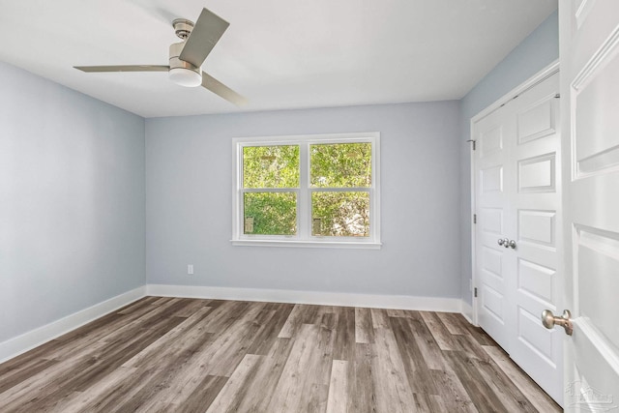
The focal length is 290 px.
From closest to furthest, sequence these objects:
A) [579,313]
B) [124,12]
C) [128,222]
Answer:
[579,313] < [124,12] < [128,222]

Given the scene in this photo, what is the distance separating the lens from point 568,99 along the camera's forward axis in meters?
0.79

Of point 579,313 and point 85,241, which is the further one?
point 85,241

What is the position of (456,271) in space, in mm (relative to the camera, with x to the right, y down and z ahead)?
(1746, 767, 3441)

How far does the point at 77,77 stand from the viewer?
2.74 metres

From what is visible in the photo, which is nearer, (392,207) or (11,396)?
(11,396)

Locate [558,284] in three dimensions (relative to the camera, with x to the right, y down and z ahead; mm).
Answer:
(1554, 489, 1814)

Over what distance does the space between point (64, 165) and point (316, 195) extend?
2715mm

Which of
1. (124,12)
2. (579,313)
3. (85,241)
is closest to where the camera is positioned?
(579,313)

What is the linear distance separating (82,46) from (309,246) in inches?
113

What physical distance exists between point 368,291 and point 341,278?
357 mm

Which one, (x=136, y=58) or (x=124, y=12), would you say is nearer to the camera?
(x=124, y=12)

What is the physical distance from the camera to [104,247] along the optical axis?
3.40 m

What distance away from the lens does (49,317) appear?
2.78 m

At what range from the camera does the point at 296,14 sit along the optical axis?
184 centimetres

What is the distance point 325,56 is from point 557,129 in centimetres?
170

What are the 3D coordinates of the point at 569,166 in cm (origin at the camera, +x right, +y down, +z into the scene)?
(71, -11, 79)

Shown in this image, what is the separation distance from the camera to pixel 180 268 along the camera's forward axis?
3980 mm

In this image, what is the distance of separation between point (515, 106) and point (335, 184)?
2005 millimetres

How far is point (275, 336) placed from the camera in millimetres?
2822

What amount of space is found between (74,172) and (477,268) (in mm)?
4293

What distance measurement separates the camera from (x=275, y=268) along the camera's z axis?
3.79 meters

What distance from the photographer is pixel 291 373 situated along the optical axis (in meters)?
2.20
